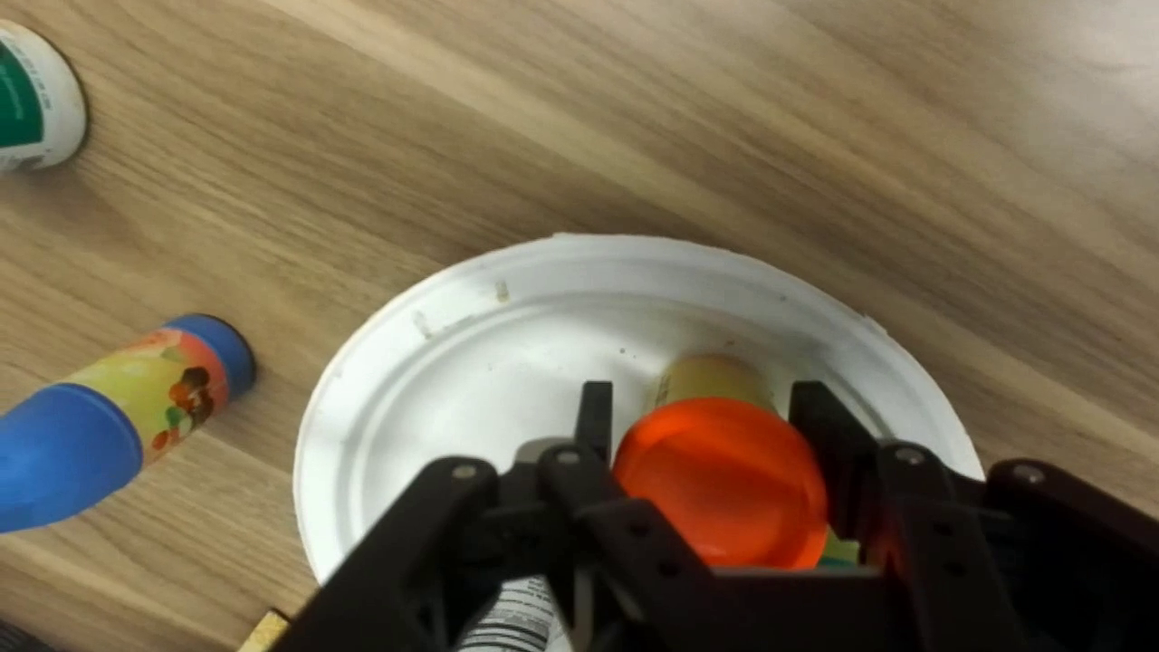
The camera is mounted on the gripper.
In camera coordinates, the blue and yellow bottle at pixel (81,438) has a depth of 16.7 centimetres.
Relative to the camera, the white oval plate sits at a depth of 20.4 centimetres.
